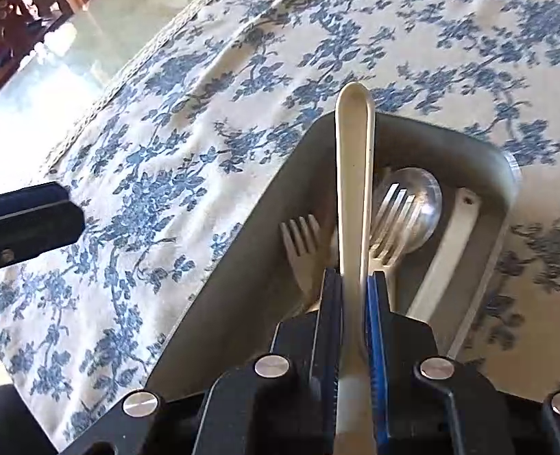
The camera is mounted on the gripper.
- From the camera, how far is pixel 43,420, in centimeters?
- approximately 26.6 cm
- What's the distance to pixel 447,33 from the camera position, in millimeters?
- approximately 315 mm
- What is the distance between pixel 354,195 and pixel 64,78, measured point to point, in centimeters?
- approximately 56.1 cm
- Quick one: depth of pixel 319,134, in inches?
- approximately 9.5 in
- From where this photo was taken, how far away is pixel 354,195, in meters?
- approximately 0.134 m
